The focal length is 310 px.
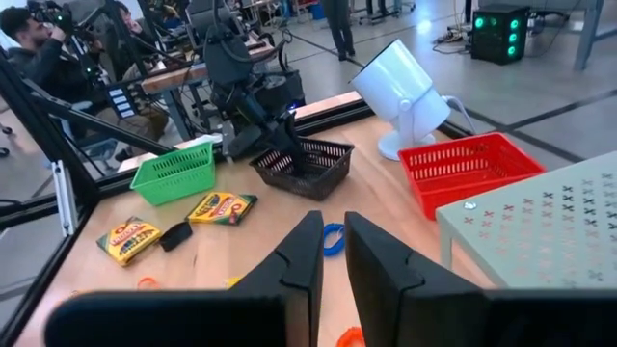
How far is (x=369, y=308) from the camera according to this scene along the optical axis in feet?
0.260

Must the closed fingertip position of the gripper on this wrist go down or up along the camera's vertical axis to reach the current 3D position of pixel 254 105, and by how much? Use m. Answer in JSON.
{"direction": "up", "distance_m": 0.121}

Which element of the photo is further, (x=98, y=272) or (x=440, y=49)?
(x=440, y=49)

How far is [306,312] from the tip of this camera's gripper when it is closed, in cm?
5.9

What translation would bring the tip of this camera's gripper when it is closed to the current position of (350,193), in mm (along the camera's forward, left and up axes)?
(396, -59, -16)

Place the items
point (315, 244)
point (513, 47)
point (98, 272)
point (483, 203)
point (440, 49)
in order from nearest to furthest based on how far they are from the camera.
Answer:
point (315, 244) < point (483, 203) < point (98, 272) < point (513, 47) < point (440, 49)

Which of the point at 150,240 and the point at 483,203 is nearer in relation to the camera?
the point at 483,203

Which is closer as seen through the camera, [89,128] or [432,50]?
[89,128]

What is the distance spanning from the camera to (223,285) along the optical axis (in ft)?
1.316

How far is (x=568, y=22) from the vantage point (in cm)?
320.5

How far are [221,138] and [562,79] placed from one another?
297.8cm

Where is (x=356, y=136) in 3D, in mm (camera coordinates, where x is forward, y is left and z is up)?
(665, -103, 75)

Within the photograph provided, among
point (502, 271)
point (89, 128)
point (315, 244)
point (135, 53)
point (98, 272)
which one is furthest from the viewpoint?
point (135, 53)

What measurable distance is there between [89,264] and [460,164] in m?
0.603

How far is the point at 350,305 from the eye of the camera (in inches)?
13.41

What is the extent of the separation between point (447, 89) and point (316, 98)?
123.8 centimetres

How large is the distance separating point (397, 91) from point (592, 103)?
249.8 centimetres

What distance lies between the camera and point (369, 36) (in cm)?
494.5

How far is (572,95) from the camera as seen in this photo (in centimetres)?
229.2

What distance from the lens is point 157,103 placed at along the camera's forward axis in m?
2.024

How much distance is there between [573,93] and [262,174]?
9.163ft

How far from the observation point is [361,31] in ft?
17.350

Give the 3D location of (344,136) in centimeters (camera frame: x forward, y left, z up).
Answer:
(67.6, -8.0, 7.6)

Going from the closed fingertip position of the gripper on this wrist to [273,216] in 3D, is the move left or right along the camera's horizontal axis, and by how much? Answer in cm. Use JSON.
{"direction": "left", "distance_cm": 6.5}

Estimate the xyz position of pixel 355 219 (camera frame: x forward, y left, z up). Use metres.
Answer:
(0.097, -0.015, -0.015)

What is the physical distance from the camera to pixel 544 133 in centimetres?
198.0

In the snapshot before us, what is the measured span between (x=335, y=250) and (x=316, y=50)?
16.257 feet
